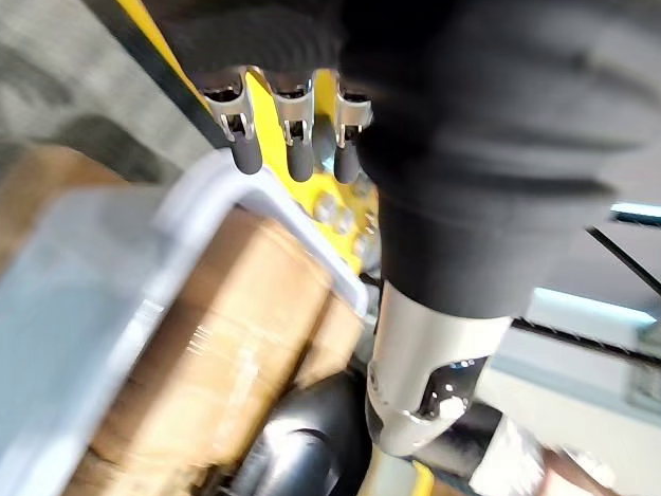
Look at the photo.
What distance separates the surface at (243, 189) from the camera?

The surface at (243, 189) sits about 25 cm away.

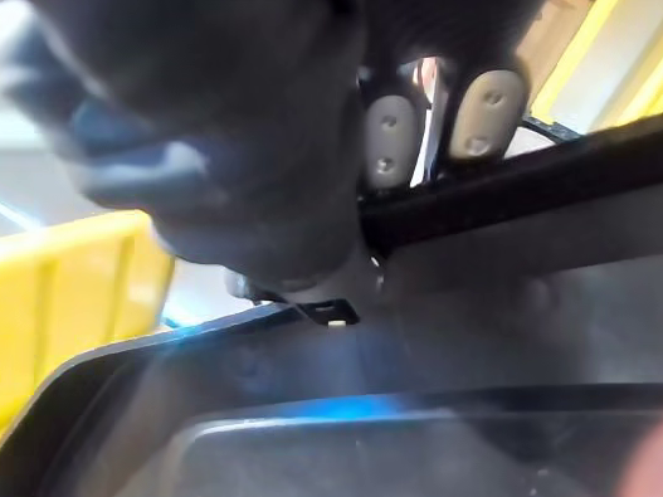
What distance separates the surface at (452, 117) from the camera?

The surface at (452, 117) sits about 9 cm away.

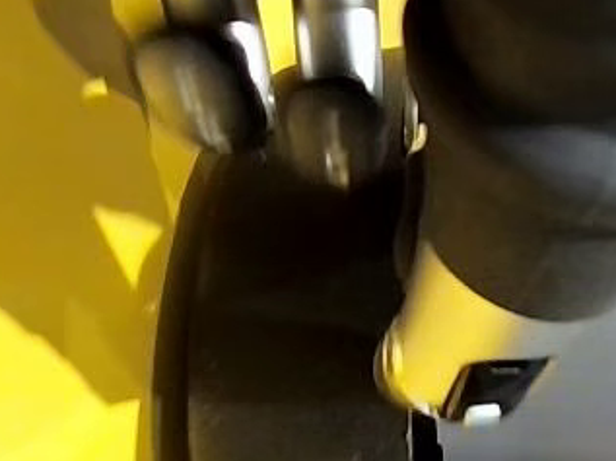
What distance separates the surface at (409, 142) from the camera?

The surface at (409, 142) sits about 14 cm away.

